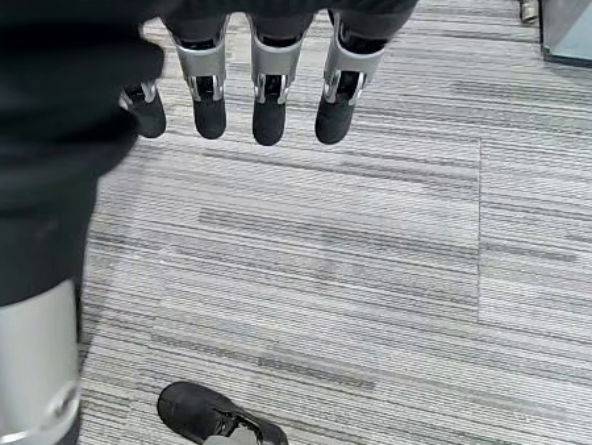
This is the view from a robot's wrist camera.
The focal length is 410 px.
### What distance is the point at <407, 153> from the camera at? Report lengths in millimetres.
721

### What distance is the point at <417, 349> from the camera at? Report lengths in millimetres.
598

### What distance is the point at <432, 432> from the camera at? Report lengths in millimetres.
558

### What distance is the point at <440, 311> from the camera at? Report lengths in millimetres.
620

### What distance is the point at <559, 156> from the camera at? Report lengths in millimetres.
723

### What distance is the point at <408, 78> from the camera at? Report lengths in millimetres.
781

